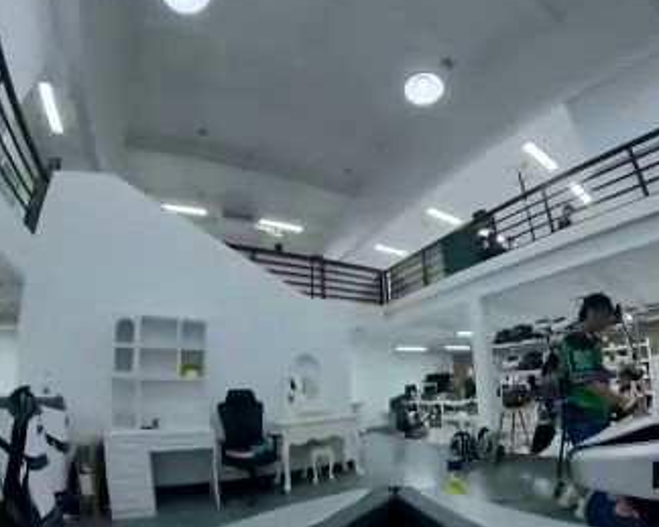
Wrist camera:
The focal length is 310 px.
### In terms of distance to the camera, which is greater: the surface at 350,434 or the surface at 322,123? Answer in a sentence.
Comparing the surface at 322,123 and the surface at 350,434, the more distant object is the surface at 322,123.

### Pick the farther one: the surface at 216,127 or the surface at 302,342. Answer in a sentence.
In this photo, of the surface at 216,127 and the surface at 302,342, the more distant one is the surface at 216,127.

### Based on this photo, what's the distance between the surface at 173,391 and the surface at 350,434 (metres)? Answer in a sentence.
The actual distance between the surface at 173,391 and the surface at 350,434 is close to 2.07 metres.

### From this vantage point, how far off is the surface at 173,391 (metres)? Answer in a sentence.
Seen from the camera, the surface at 173,391 lies at a depth of 2.88 metres.

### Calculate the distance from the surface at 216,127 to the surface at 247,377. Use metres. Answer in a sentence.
The distance of the surface at 216,127 from the surface at 247,377 is about 4.57 metres.

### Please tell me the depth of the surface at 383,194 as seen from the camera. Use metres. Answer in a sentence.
The range from the camera to the surface at 383,194 is 6.74 metres.

